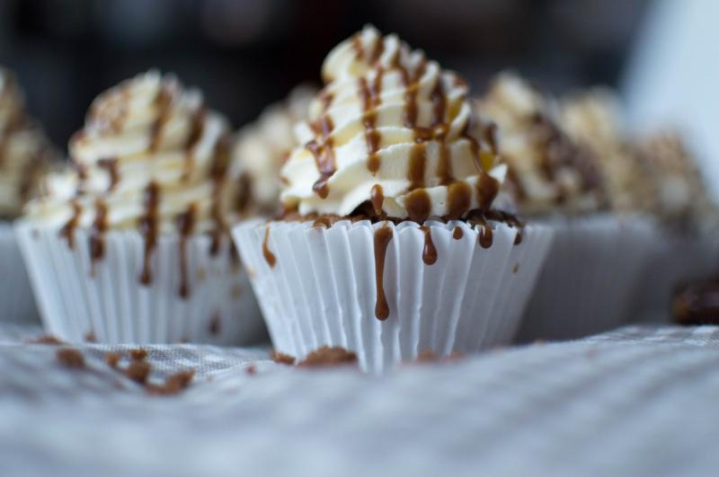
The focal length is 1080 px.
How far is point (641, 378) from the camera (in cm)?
19.8
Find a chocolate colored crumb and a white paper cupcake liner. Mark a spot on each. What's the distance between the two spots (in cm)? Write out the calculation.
Chocolate colored crumb: pixel (328, 357), depth ≈ 22.7 cm
White paper cupcake liner: pixel (413, 288), depth ≈ 24.3 cm
Offset in the image plane ≈ 2.3 cm
Depth offset = 24.3 − 22.7 = 1.6 cm
Total distance = √(offset in the image plane² + depth offset²) = √(2.3² + 1.6²) = 2.8 cm
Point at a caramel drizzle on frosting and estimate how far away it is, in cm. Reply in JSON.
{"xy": [149, 229], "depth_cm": 28.3}
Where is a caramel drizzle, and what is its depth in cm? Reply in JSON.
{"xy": [217, 191], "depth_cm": 29.8}
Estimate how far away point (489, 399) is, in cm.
18.5
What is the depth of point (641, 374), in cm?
19.9
